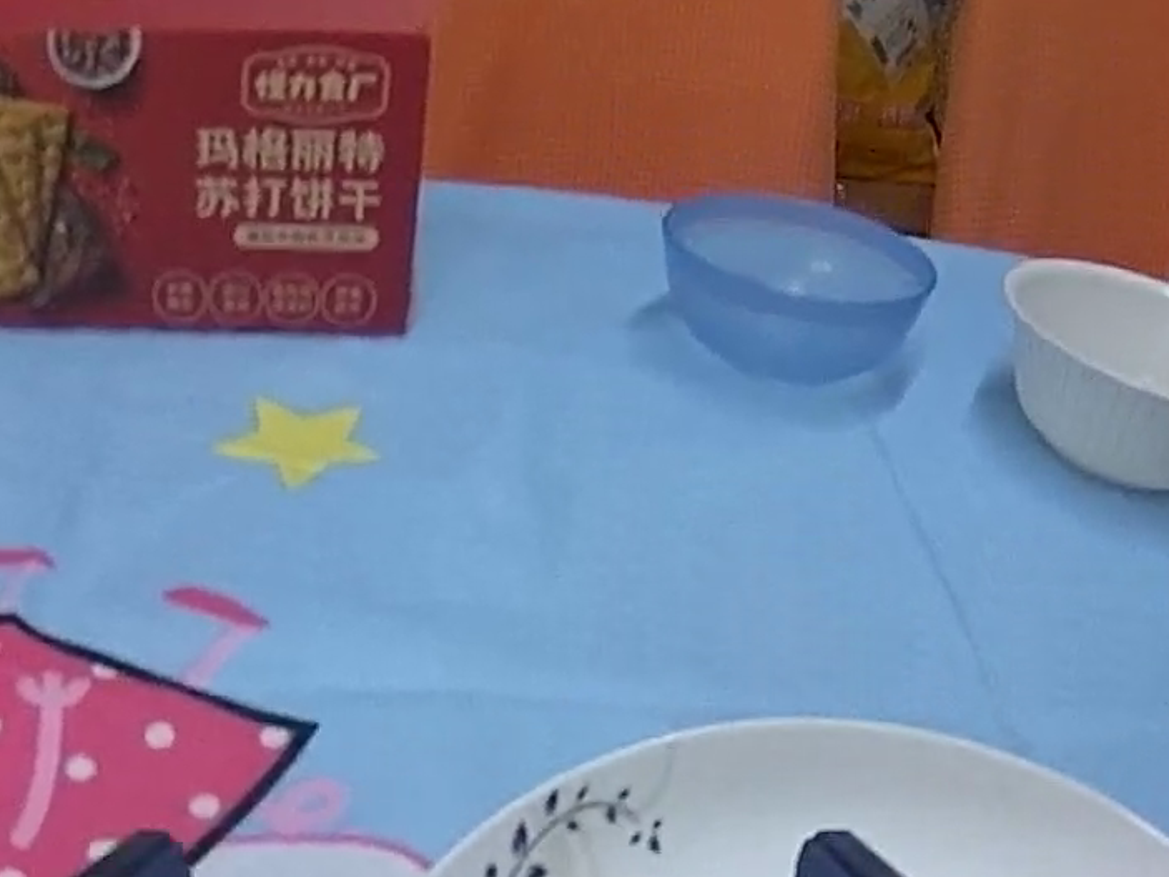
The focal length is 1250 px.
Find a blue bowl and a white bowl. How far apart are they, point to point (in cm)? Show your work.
Blue bowl: pixel (774, 303), depth ≈ 39.3 cm
White bowl: pixel (1163, 425), depth ≈ 36.6 cm
Offset across the image ≈ 13.2 cm
Depth offset = 39.3 − 36.6 = 2.7 cm
Total distance = √(offset across the image² + depth offset²) = √(13.2² + 2.7²) = 13.5 cm
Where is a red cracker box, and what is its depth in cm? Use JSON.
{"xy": [82, 100], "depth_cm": 36.5}
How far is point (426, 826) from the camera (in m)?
0.252
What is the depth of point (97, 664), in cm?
27.8
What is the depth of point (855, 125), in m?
1.265
